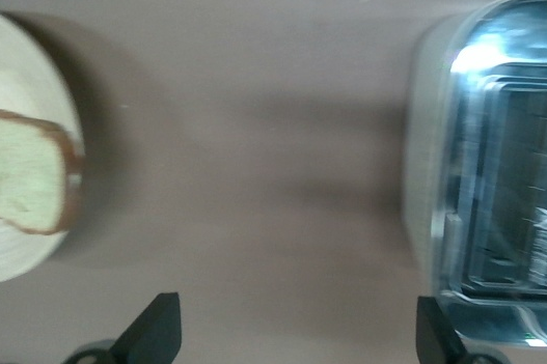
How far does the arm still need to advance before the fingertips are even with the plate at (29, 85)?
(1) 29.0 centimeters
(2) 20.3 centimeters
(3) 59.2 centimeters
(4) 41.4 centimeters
1
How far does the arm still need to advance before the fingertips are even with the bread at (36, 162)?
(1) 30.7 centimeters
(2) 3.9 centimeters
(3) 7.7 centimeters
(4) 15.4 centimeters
1
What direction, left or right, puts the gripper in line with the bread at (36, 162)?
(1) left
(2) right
1
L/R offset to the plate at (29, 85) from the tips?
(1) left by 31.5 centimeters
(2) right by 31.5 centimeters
1
